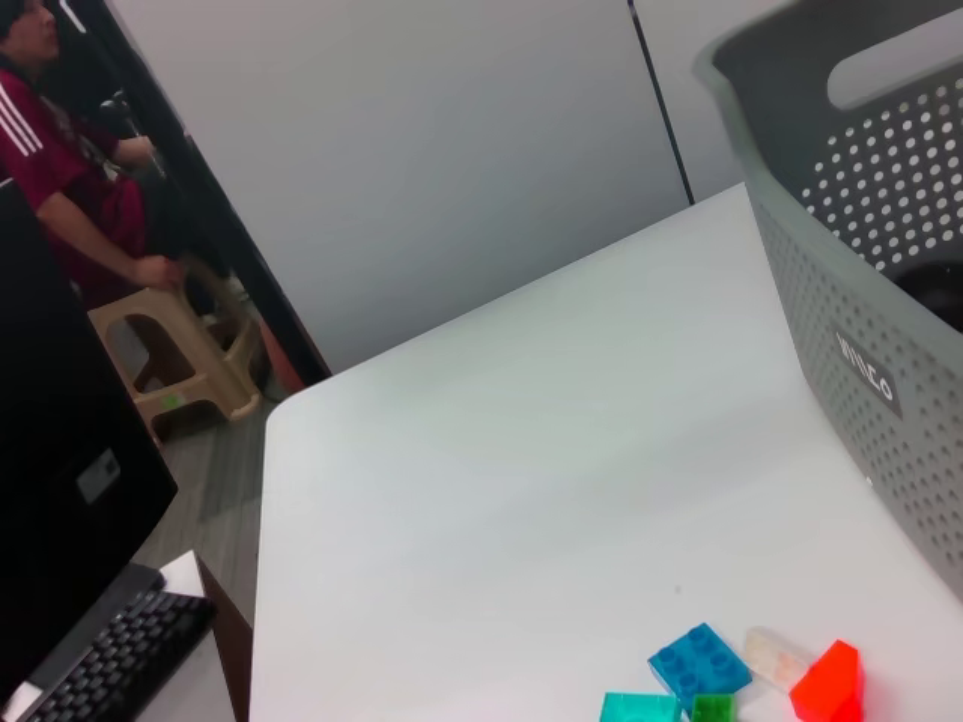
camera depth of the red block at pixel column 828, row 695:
14 inches
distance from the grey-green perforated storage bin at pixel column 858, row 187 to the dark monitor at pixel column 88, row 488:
28 inches
